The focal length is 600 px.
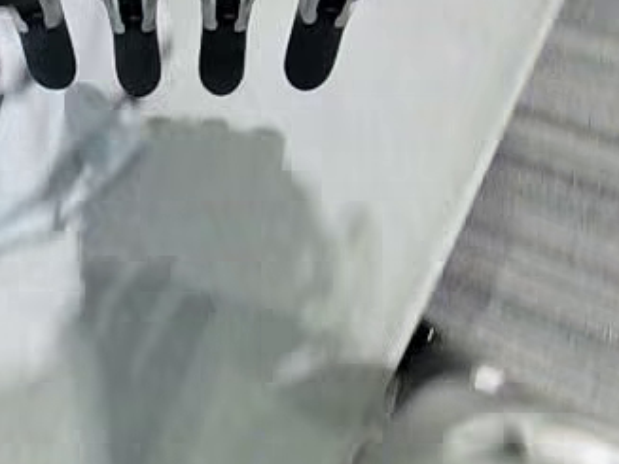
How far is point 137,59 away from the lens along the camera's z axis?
0.180 metres

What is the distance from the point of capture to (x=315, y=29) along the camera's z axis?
6.34 inches

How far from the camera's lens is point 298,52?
0.172 meters

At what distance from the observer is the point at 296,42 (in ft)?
0.555
